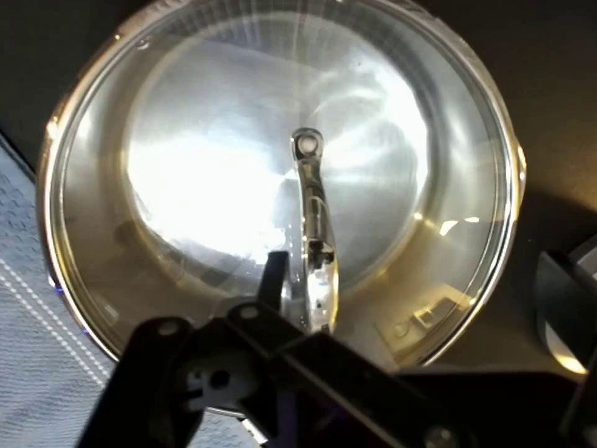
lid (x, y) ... <259, 192>
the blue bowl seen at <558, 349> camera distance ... no blue bowl in view
